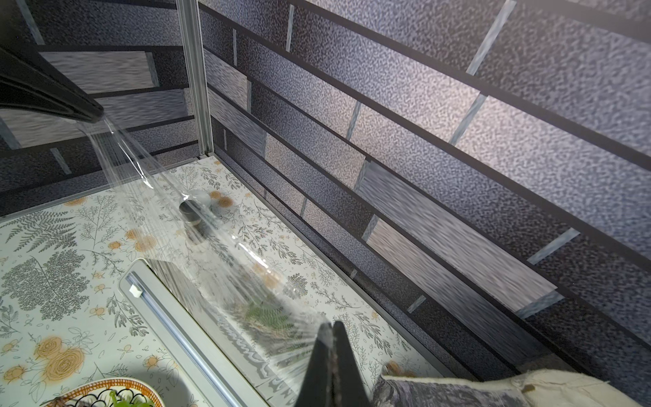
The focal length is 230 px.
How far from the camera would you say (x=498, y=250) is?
37.1cm

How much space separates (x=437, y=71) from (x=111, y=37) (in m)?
0.68

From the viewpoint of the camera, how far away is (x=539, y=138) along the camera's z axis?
0.29 metres

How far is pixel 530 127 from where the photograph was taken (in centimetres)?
28.9

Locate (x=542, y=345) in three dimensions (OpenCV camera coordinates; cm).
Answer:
(36.3, 22.3, 38.6)

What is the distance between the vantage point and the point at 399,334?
53.3 centimetres

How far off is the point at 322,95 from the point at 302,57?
76 mm

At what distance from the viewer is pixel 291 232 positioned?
2.123 ft

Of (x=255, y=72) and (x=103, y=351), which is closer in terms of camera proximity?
(x=103, y=351)

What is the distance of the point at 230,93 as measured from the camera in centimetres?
61.7

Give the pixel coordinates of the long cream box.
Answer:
(183,328)

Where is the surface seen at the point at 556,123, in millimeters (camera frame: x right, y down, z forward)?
(275, -92, 274)

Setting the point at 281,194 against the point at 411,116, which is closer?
the point at 411,116

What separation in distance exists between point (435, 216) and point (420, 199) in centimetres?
3.9

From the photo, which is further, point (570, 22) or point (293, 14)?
point (293, 14)

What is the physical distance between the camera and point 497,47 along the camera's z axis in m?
0.28

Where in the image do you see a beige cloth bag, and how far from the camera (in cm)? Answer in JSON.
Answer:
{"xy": [494, 387], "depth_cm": 23.0}

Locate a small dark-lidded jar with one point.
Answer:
(192,211)

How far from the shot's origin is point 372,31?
35.1 centimetres

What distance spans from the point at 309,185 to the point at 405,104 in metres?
0.29
